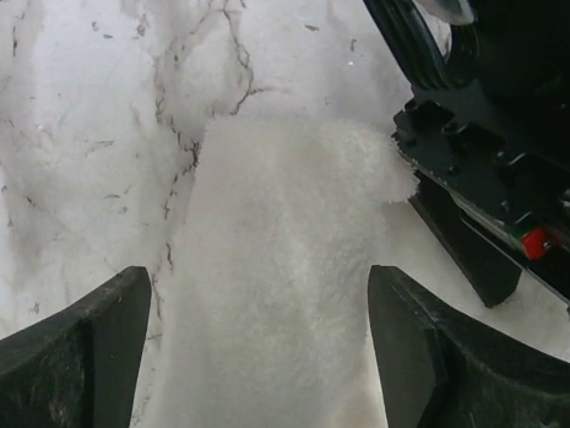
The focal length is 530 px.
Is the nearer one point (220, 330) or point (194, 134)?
point (220, 330)

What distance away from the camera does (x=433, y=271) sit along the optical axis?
0.708ft

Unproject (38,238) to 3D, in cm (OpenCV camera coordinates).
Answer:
(-9.9, 1.0, 21.4)

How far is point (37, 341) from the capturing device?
91mm

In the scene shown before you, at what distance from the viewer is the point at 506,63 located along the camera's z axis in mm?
114

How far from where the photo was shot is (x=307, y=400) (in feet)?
0.49

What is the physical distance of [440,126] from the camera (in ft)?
0.47

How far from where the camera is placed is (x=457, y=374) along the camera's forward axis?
8.0cm

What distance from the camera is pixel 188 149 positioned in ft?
0.73

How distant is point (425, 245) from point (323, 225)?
8.5 centimetres

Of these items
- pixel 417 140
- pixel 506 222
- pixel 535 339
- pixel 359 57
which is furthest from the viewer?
pixel 359 57

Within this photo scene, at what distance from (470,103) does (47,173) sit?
16.8 cm

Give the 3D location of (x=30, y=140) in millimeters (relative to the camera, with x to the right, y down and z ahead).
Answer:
(-107, -31, 221)

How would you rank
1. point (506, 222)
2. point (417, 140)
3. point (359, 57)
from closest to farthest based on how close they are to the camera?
1. point (506, 222)
2. point (417, 140)
3. point (359, 57)

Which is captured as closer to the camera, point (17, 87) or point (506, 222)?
point (506, 222)

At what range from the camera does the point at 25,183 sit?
0.714ft

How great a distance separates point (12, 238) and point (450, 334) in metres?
0.18

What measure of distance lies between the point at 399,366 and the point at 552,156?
0.180 ft

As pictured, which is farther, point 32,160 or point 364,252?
point 32,160

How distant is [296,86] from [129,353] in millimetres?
142

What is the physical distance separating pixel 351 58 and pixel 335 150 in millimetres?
98

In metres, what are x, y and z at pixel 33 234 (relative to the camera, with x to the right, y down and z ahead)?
(-0.101, 0.008, 0.214)

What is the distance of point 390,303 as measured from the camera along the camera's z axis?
125mm
